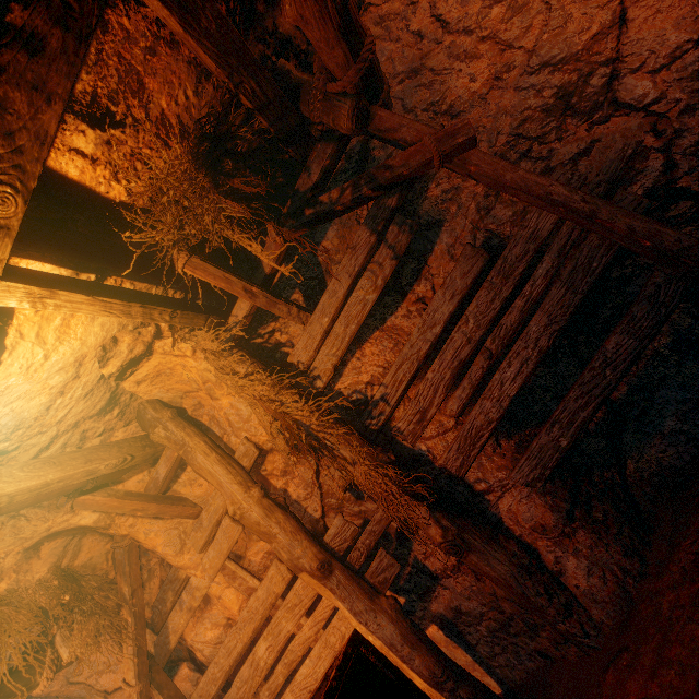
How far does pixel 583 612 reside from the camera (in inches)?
97.9

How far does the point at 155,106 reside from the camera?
2.46 metres

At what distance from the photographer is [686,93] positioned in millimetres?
2797

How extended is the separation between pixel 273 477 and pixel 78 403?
2.02 metres

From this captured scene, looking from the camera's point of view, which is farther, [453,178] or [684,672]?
[453,178]

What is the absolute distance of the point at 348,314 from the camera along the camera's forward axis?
11.3 ft

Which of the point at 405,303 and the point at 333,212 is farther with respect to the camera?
the point at 405,303

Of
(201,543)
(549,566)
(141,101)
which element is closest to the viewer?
(141,101)

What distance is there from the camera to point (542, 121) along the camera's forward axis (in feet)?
10.4

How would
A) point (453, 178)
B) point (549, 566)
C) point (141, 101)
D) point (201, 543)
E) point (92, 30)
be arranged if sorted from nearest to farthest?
point (92, 30) < point (141, 101) < point (549, 566) < point (453, 178) < point (201, 543)

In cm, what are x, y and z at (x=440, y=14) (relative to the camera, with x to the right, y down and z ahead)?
(91, -334, 349)

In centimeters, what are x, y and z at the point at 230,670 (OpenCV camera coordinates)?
(-128, 347, 378)

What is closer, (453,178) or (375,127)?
(375,127)

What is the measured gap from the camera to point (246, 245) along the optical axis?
2842 millimetres

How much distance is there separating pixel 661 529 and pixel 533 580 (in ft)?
3.26

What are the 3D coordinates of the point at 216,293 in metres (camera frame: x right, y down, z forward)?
(-1.36, -0.58, 3.58)

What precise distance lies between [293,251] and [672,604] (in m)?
4.24

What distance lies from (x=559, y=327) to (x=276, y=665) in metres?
4.69

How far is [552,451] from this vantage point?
281cm

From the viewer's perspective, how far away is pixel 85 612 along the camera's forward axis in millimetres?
3709

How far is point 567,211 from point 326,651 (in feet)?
14.7

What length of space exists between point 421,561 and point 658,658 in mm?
1846

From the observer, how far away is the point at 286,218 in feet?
10.6
